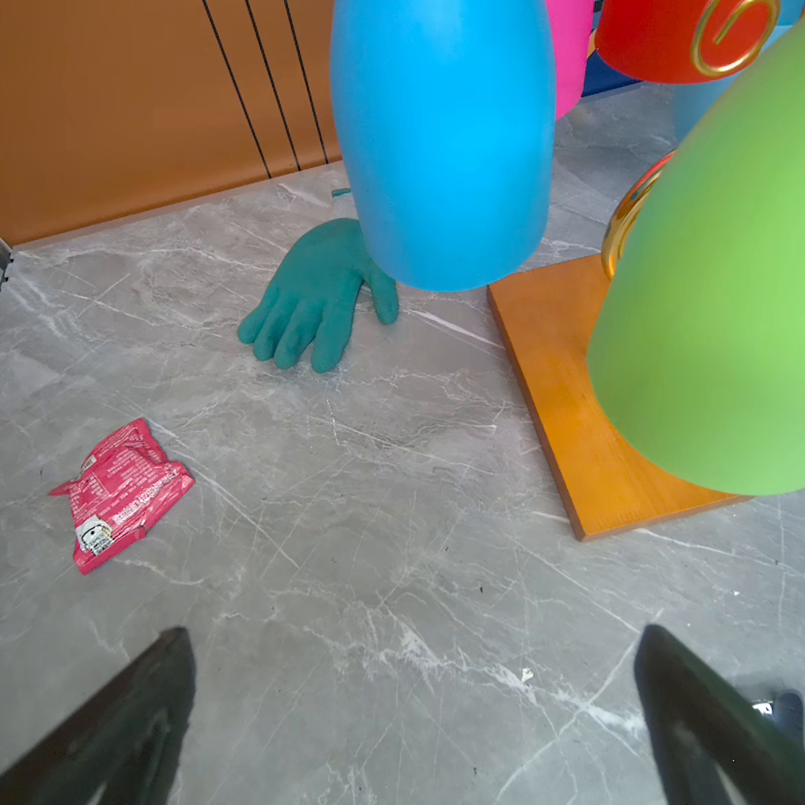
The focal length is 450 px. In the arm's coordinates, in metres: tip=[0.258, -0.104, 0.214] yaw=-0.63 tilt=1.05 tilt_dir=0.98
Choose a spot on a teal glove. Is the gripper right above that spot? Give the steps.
Teal glove: at (304, 311)
Spot straight below the gripper: (440, 691)
Gap right in the picture ≈ -0.106 m
Gap up in the picture ≈ 0.266 m
Picture right, in the arm's axes = (cos(yaw), sin(yaw)) = (cos(-0.63), sin(-0.63)) = (0.808, -0.589)
Picture up, in the arm's axes = (-sin(yaw), cos(yaw)) = (0.589, 0.808)
Move = gap right × picture right + gap up × picture up = -0.106 × (0.808, -0.589) + 0.266 × (0.589, 0.808) = (0.071, 0.277) m
Target = tip + move = (0.258, -0.104) + (0.071, 0.277) = (0.329, 0.173) m
Length of the move = √(0.071² + 0.277²) = 0.286 m
Lined up (within 0.02 m)? 0.286 ≥ 0.02, so no
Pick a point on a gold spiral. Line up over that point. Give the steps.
Gold spiral: at (702, 65)
Spot straight below the gripper: (440, 691)
Gap right in the picture ≈ 0.113 m
Gap up in the picture ≈ 0.179 m
Picture right, in the arm's axes = (cos(yaw), sin(yaw)) = (cos(-0.63), sin(-0.63)) = (0.808, -0.589)
Picture up, in the arm's axes = (-sin(yaw), cos(yaw)) = (0.589, 0.808)
Move = gap right × picture right + gap up × picture up = 0.113 × (0.808, -0.589) + 0.179 × (0.589, 0.808) = (0.197, 0.078) m
Target = tip + move = (0.258, -0.104) + (0.197, 0.078) = (0.455, -0.026) m
Length of the move = √(0.197² + 0.078²) = 0.212 m
Lined up already (within 0.02 m)? 0.212 ≥ 0.02, so no
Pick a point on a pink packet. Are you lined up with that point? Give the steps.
Pink packet: at (130, 484)
Spot straight below the gripper: (440, 691)
Gap right in the picture ≈ -0.222 m
Gap up in the picture ≈ 0.125 m
Picture right, in the arm's axes = (cos(yaw), sin(yaw)) = (cos(-0.63), sin(-0.63)) = (0.808, -0.589)
Picture up, in the arm's axes = (-sin(yaw), cos(yaw)) = (0.589, 0.808)
Move = gap right × picture right + gap up × picture up = -0.222 × (0.808, -0.589) + 0.125 × (0.589, 0.808) = (-0.106, 0.232) m
Target = tip + move = (0.258, -0.104) + (-0.106, 0.232) = (0.152, 0.128) m
Length of the move = √((-0.106)² + 0.232²) = 0.255 m
Lined up (within 0.02 m)? 0.255 ≥ 0.02, so no
